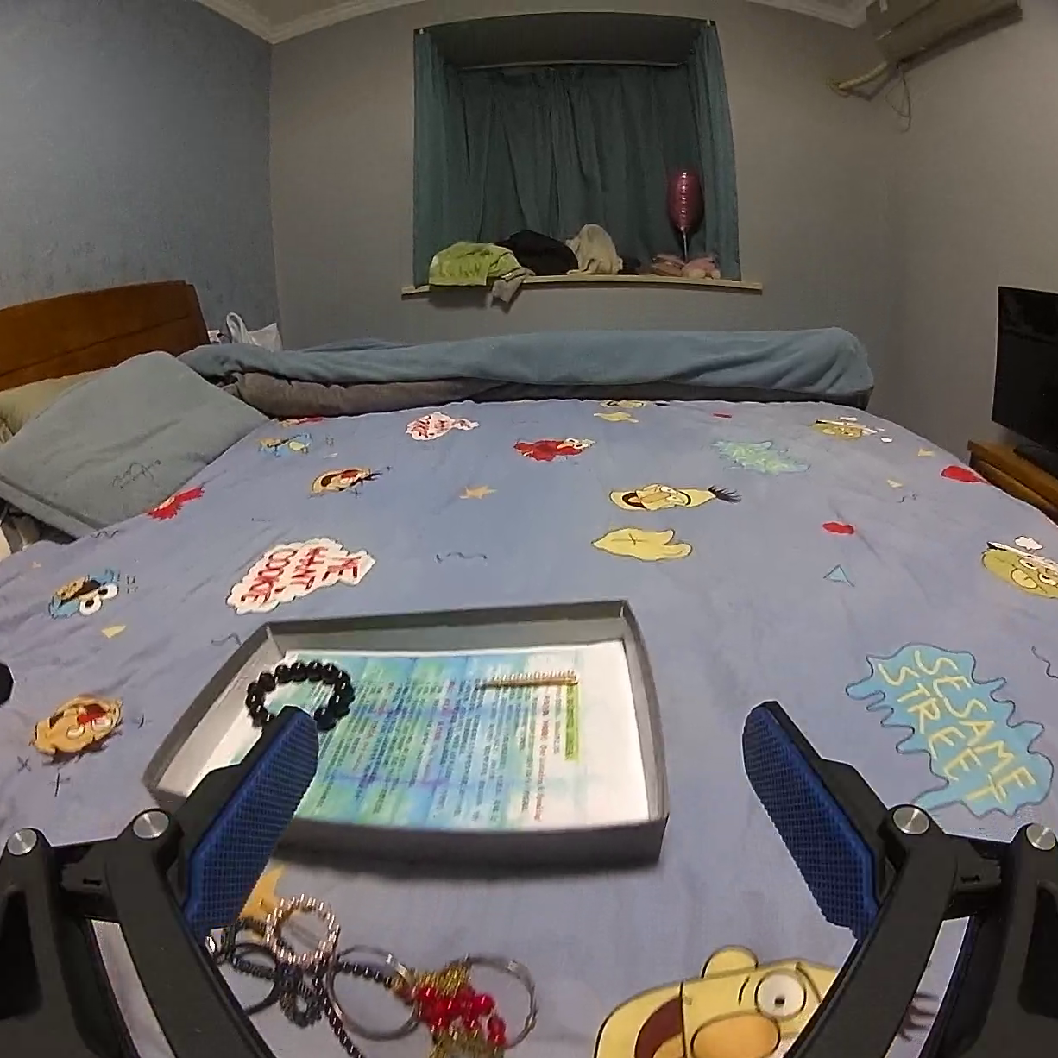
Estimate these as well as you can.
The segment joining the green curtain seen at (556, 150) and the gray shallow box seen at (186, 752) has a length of 306.0 cm.
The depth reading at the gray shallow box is 28.4 cm.
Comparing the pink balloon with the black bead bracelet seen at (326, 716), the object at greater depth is the pink balloon.
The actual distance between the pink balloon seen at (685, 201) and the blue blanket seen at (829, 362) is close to 177.4 cm.
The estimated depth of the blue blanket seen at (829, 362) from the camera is 105.0 cm.
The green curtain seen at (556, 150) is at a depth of 220.6 cm.
